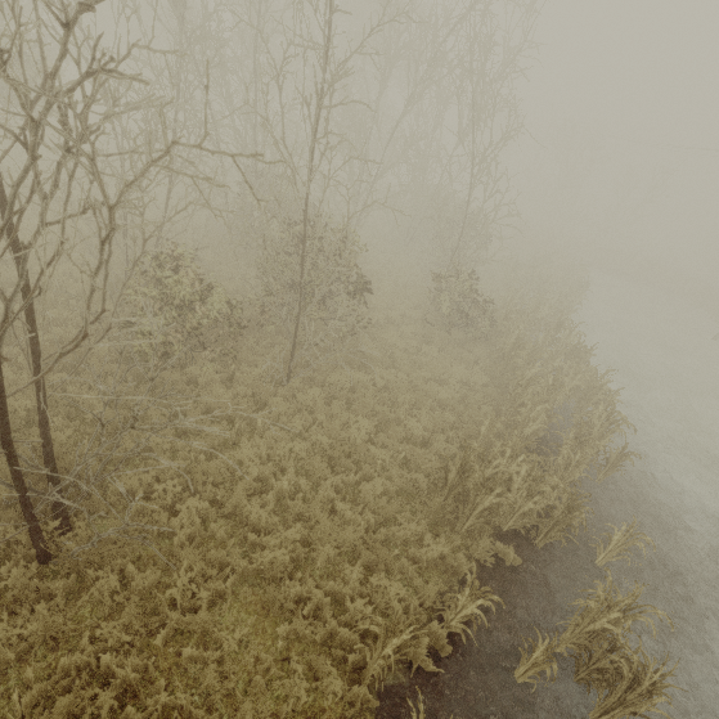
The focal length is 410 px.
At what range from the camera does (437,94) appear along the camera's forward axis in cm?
1941

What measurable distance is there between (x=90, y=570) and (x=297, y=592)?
2.88 meters

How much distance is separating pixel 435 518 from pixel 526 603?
2119 millimetres

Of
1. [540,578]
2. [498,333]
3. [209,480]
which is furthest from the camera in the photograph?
[498,333]

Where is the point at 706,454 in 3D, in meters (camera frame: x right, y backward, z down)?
(11.99, -14.11, 3.27)

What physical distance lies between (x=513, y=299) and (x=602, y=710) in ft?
47.6

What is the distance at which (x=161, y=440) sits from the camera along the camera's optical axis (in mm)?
7912

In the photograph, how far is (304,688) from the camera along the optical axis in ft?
18.7

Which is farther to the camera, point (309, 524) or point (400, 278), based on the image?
point (400, 278)

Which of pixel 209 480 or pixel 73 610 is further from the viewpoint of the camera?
pixel 209 480

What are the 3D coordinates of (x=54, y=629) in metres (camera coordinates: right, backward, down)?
(-3.81, -5.35, 3.37)

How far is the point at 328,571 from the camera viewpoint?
7105mm

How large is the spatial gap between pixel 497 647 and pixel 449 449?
4.27 metres

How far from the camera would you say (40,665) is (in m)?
5.22

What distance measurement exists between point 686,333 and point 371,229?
71.1 feet

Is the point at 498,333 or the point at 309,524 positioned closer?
the point at 309,524

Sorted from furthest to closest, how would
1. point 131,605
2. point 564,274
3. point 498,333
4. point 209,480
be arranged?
point 564,274 > point 498,333 > point 209,480 > point 131,605

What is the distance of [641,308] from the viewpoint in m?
28.9

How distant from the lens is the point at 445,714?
5.91 metres

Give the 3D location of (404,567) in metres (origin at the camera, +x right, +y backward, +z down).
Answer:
(0.81, -7.44, 3.69)

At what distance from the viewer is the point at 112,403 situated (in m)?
8.54

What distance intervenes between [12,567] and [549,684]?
8.12 m

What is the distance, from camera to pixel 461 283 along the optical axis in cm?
1504
